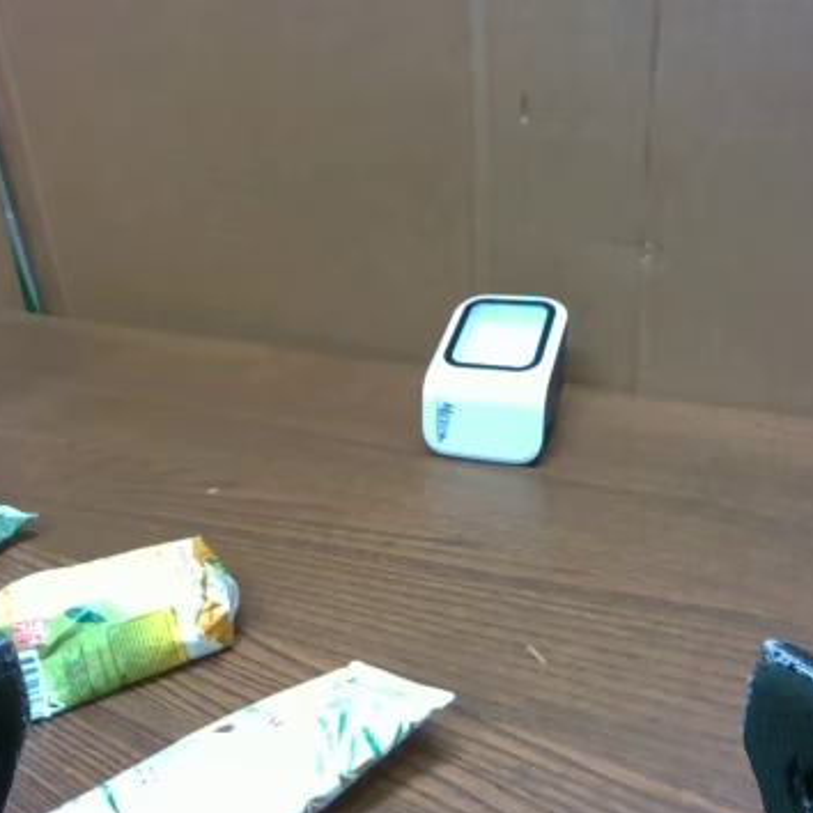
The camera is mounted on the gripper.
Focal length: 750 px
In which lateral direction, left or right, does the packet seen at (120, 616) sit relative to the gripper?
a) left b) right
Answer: a
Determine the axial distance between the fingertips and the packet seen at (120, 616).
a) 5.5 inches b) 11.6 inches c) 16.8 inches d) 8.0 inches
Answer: d
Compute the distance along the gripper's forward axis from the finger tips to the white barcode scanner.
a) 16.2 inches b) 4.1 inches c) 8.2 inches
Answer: a
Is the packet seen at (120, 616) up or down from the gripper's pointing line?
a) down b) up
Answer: a
